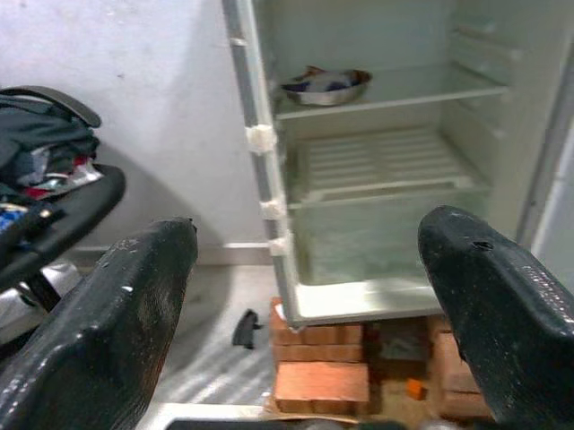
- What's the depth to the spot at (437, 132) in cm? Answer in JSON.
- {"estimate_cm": 84.5}
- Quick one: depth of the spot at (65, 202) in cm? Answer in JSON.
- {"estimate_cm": 83.1}
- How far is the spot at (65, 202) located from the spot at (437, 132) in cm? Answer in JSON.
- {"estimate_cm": 86.9}
